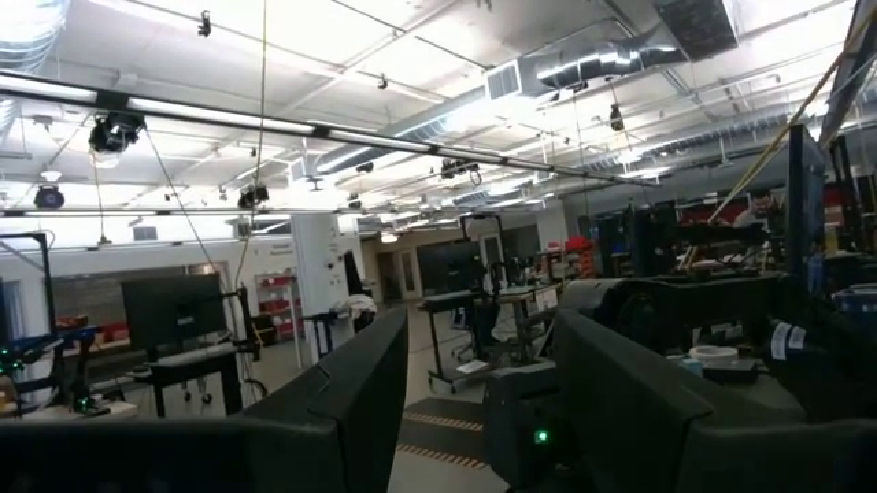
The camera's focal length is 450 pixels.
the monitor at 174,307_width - 0.6 meters
